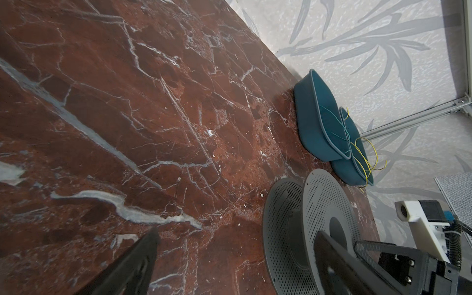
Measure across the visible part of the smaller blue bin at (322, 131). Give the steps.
Real size: about 22.5 cm
Edge pixels: (305, 76), (330, 160)
Apparent size = sqrt((330 - 305)^2 + (160 - 76)^2) = 88 px
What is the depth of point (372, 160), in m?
0.767
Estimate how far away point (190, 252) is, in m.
0.170
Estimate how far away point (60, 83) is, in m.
0.146
